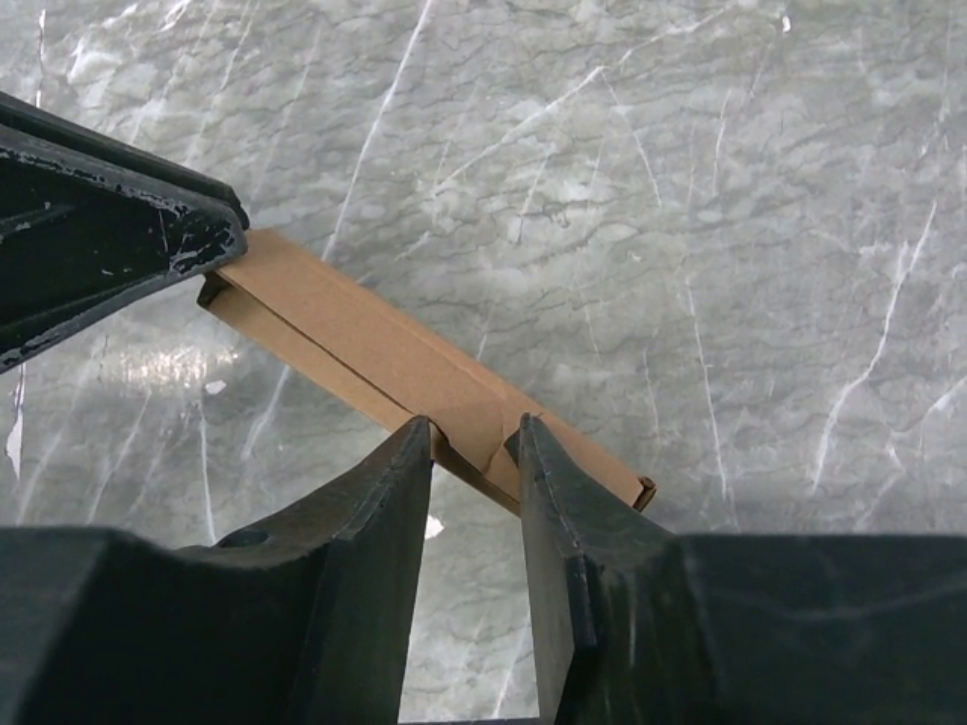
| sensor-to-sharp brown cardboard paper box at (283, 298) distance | 6.2 inches. |
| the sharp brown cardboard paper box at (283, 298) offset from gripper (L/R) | Left by 2.0 inches. |
